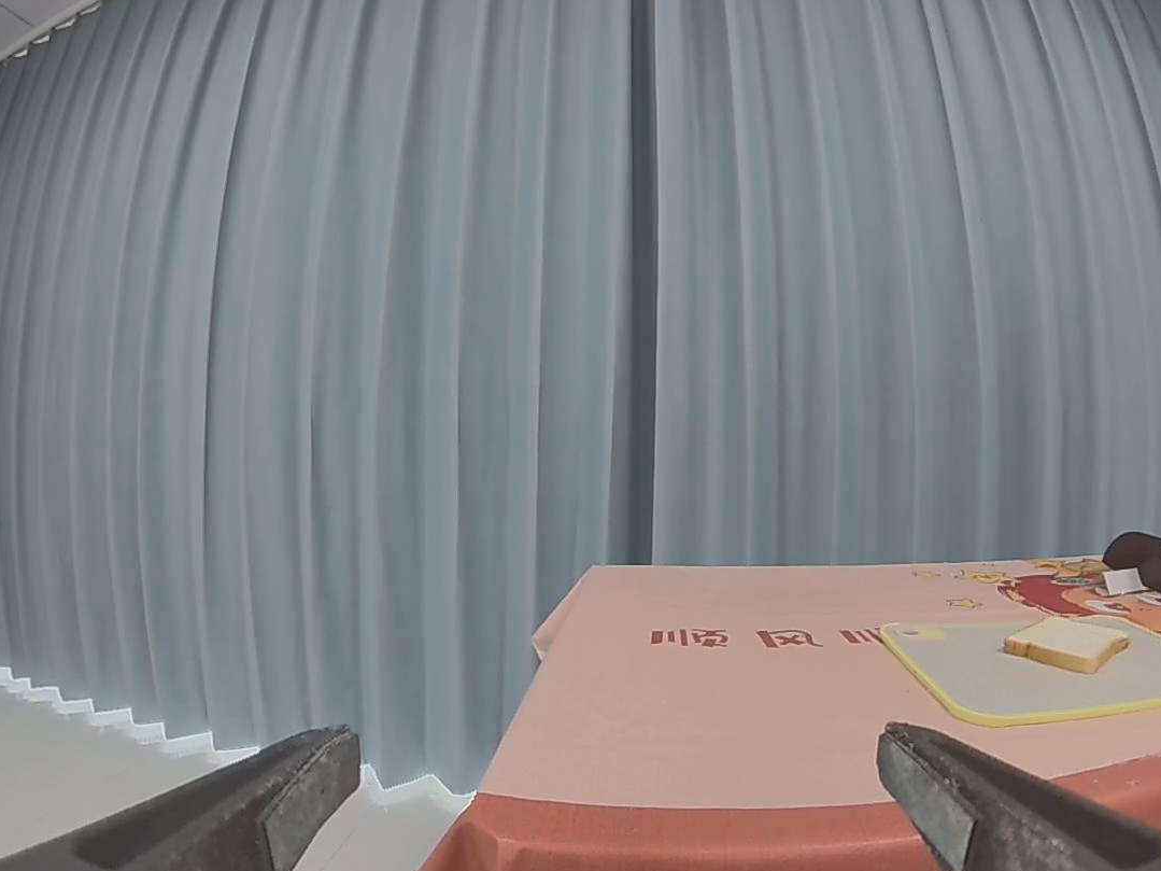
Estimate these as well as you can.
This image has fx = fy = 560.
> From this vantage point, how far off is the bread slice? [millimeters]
335 mm
